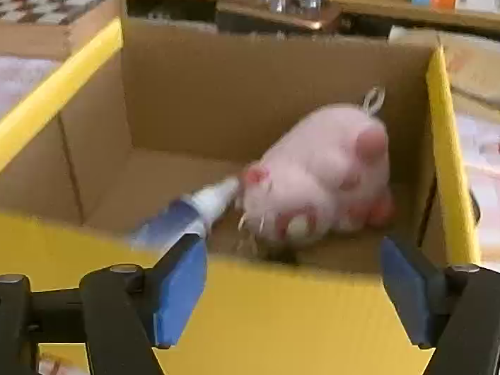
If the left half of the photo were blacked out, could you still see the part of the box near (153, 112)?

No.

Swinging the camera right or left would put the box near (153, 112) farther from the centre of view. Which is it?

Right.

